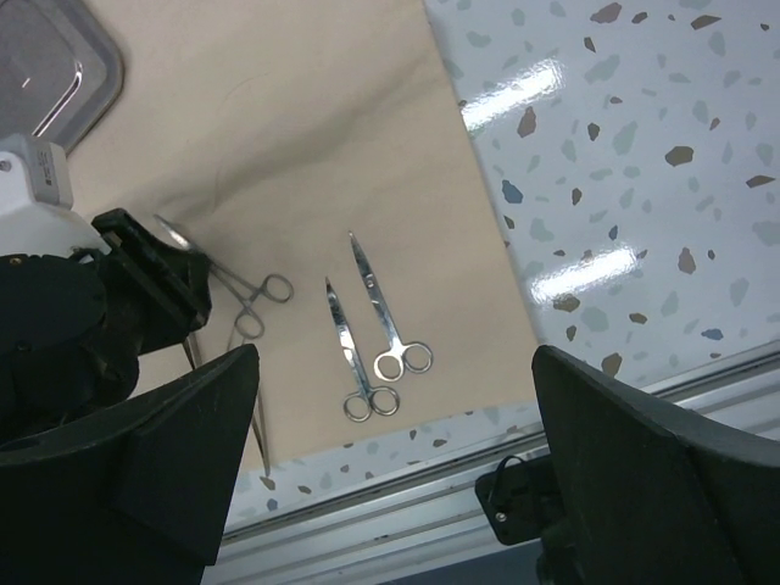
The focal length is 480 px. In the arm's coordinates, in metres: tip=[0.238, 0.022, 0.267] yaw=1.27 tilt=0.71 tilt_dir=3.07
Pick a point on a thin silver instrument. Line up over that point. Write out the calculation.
Thin silver instrument: at (399, 350)
Where the gripper would land: (457, 265)
Error right in the image ≈ -0.050 m
Error up in the image ≈ -0.076 m
Image right, in the arm's axes = (cos(yaw), sin(yaw)) = (cos(1.27), sin(1.27)) = (0.296, 0.955)
Image up, in the arm's axes = (-sin(yaw), cos(yaw)) = (-0.955, 0.296)
Move = error right * image right + error up * image up = -0.050 * (0.296, 0.955) + (-0.076) * (-0.955, 0.296) = (0.058, -0.070) m
New position = tip + move = (0.238, 0.022) + (0.058, -0.070) = (0.296, -0.048) m
Length of the move = sqrt(0.058^2 + (-0.070)^2) = 0.091 m
Lined up before the move (within 0.02 m)? 0.091 >= 0.02, so no
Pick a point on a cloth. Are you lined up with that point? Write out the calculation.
Cloth: at (277, 127)
Where the gripper would land: (457, 265)
Error right in the image ≈ -0.150 m
Error up in the image ≈ 0.113 m
Image right, in the arm's axes = (cos(yaw), sin(yaw)) = (cos(1.27), sin(1.27)) = (0.296, 0.955)
Image up, in the arm's axes = (-sin(yaw), cos(yaw)) = (-0.955, 0.296)
Move = error right * image right + error up * image up = -0.150 * (0.296, 0.955) + 0.113 * (-0.955, 0.296) = (-0.152, -0.110) m
New position = tip + move = (0.238, 0.022) + (-0.152, -0.110) = (0.086, -0.088) m
Length of the move = sqrt((-0.152)^2 + (-0.110)^2) = 0.188 m
Lined up (within 0.02 m)? 0.188 >= 0.02, so no
